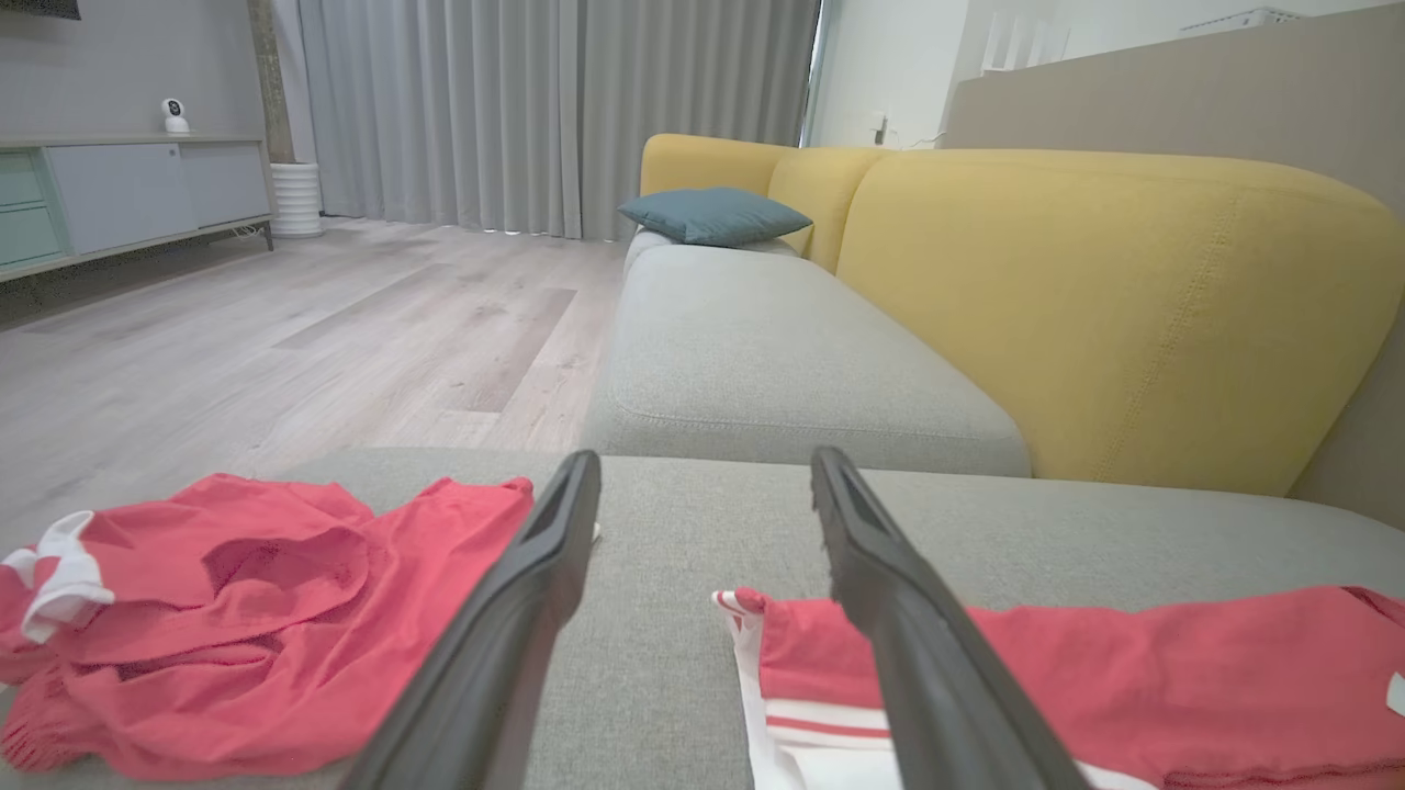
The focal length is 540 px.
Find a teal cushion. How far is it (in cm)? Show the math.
Position in the image: (715, 213)
Opposite edges: (627, 217), (808, 217)
Size in the image = 808 - 627 = 181 px
True size ≈ 60.3 cm
Distance = focal length · true size / size in the image = 540 · 60.3 / 181 = 179.9 cm
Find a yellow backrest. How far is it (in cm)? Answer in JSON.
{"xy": [1099, 296], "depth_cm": 63.3}
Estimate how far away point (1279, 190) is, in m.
0.511
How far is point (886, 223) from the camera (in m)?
1.274
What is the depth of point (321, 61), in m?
3.037
